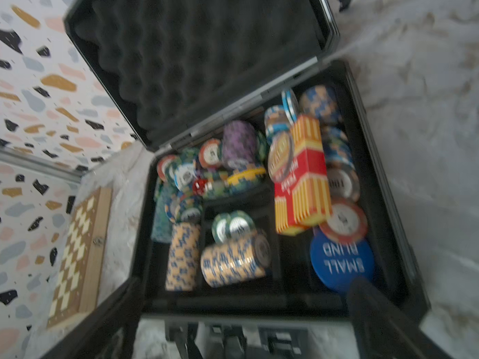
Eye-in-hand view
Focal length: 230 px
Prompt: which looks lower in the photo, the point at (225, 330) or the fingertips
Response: In the photo, the point at (225, 330) appears lower than the fingertips.

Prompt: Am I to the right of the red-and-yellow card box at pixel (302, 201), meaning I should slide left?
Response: No.

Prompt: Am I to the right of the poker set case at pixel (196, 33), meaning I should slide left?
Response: Yes.

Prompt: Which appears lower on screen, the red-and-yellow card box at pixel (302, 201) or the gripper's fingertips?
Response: The gripper's fingertips are lower in the picture.

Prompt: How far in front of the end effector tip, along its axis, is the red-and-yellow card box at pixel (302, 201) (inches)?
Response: Around 3.7 inches to go.

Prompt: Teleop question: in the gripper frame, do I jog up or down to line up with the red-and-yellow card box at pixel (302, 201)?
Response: Move the gripper down.

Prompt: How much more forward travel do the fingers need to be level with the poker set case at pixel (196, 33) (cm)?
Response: 26.1 centimeters forward.

